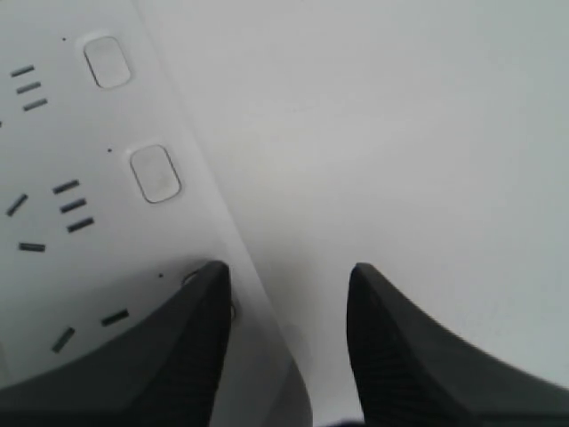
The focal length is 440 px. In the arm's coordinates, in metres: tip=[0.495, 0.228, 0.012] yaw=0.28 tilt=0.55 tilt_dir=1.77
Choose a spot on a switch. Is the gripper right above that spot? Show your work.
Switch: at (103, 53)
Spot straight below the gripper: (281, 310)
Error right in the image ~ -0.060 m
Error up in the image ~ 0.081 m
Image right, in the arm's axes = (cos(yaw), sin(yaw)) = (cos(0.28), sin(0.28)) = (0.961, 0.276)
Image up, in the arm's axes = (-sin(yaw), cos(yaw)) = (-0.276, 0.961)
Move = error right * image right + error up * image up = -0.060 * (0.961, 0.276) + 0.081 * (-0.276, 0.961) = (-0.080, 0.061) m
Target = tip + move = (0.495, 0.228) + (-0.080, 0.061) = (0.415, 0.289) m
Distance to move = sqrt((-0.080)**2 + 0.061**2) = 0.101 m
Lined up (within 0.02 m)? 0.101 >= 0.02, so no
